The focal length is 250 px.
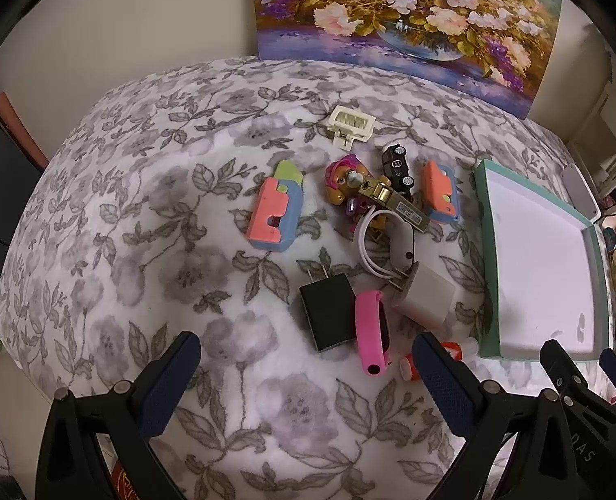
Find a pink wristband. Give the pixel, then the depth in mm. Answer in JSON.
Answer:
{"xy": [372, 331], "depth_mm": 153}

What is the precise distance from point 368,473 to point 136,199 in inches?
15.10

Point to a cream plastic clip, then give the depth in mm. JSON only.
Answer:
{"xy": [352, 125], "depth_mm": 268}

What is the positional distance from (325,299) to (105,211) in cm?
30.5

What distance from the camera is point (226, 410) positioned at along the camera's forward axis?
0.550ft

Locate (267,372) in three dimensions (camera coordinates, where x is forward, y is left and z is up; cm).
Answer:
(18.2, 3.2, -9.9)

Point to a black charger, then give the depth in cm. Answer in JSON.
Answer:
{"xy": [327, 313], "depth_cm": 17.6}

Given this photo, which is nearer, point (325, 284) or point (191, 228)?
point (325, 284)

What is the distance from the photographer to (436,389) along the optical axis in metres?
0.080

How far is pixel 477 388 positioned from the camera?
0.200ft

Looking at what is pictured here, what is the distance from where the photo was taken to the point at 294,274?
0.712 feet

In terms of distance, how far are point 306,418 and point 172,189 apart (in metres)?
0.277

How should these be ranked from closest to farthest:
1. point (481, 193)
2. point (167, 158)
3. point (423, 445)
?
point (423, 445)
point (481, 193)
point (167, 158)

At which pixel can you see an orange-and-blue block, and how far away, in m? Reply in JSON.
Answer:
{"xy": [441, 192], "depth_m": 0.229}

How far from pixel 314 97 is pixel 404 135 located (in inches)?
5.63

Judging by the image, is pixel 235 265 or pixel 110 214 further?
pixel 110 214

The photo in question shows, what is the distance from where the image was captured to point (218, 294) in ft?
0.689

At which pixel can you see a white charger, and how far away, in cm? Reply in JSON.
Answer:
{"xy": [426, 298], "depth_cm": 17.8}

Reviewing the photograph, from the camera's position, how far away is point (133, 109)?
0.358 meters

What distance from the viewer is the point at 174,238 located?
23.3 cm

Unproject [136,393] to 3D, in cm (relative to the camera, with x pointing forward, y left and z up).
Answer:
(5.8, 5.6, -4.6)

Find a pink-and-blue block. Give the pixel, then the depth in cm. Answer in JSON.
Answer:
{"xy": [274, 218], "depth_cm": 22.0}

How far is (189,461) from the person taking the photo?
143 millimetres
